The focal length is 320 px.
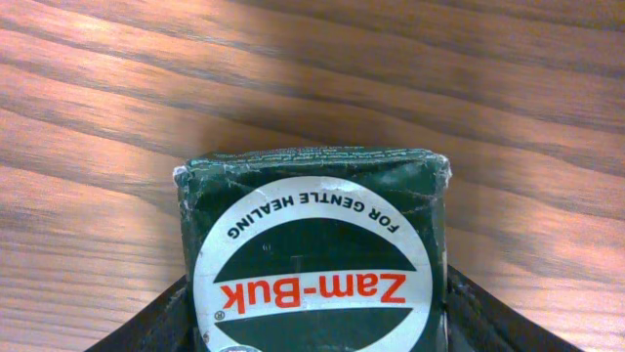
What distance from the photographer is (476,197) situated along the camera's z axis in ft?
0.313

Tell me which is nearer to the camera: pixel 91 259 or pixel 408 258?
pixel 408 258

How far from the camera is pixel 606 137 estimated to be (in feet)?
0.307

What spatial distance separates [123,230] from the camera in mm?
96

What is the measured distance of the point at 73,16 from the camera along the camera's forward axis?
89 mm

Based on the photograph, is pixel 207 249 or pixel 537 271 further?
pixel 537 271

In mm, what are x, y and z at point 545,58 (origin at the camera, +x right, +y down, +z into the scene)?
(68, -34, 91)

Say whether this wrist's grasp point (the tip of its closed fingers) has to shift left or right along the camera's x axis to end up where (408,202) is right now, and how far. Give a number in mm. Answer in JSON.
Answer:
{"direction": "right", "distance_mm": 22}

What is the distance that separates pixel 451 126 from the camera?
93 millimetres

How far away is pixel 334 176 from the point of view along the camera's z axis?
2.74 inches

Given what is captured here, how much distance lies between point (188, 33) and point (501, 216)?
0.351 feet

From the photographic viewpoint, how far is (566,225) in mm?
97

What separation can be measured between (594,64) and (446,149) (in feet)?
0.159

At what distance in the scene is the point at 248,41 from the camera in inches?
3.54

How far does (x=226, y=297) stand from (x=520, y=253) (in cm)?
8.8

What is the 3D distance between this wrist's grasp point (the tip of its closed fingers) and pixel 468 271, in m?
0.050

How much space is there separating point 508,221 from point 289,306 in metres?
0.072

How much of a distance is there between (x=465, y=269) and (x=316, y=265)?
5.5 centimetres

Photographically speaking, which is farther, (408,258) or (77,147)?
(77,147)

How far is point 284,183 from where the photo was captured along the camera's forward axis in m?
0.069

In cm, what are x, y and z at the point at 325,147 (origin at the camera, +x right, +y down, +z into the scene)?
(0.5, -0.8, 9.3)

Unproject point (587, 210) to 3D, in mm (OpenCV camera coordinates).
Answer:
(85, 11, 96)

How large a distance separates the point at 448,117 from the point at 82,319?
0.424ft

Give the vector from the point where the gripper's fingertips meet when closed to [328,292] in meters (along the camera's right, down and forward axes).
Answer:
(0.004, -0.008, -0.024)
